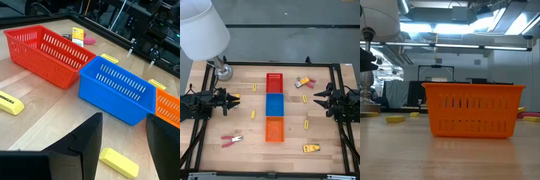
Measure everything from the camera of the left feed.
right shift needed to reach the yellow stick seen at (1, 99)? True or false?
False
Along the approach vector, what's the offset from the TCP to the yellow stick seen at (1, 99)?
118 mm
